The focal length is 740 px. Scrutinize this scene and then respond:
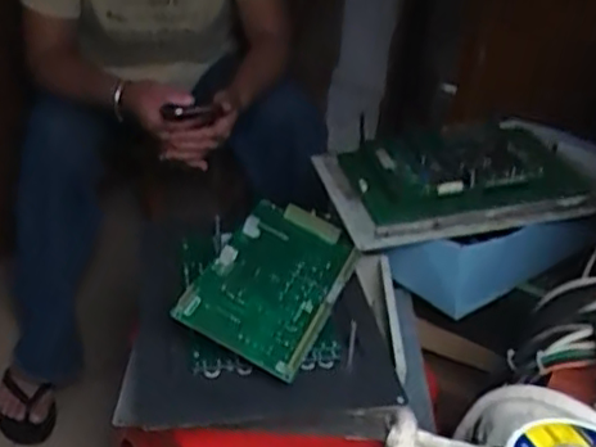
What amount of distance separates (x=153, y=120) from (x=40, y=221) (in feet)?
1.233

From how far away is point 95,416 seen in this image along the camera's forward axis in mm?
1267

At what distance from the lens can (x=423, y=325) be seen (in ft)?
2.907

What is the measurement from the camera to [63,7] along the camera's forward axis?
1.123 m

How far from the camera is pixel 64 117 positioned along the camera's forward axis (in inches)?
44.65

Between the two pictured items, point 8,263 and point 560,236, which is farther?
point 8,263

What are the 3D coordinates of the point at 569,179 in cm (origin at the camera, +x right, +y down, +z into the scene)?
(31.2, -5.1, 87.1)

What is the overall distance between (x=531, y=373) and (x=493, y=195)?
318 mm

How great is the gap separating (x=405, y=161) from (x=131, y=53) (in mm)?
511

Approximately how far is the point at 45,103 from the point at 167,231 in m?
0.437

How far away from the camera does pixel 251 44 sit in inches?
48.29

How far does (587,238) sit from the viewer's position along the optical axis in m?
0.818

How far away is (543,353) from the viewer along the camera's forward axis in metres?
0.533

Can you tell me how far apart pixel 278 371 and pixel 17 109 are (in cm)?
79.4

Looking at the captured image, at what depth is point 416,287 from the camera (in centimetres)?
83.1

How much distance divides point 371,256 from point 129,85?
1.427 ft

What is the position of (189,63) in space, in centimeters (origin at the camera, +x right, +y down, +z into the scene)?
(-16.6, -24.5, 113.0)

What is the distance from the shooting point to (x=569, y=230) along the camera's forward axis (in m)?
0.815

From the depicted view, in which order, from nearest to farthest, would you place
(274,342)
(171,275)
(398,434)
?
(398,434), (274,342), (171,275)

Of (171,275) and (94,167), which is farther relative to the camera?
(94,167)

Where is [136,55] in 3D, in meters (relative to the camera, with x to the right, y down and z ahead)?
(-0.247, -0.257, 1.126)

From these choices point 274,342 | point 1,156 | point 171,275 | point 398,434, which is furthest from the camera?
point 1,156

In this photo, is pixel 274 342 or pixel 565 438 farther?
pixel 274 342
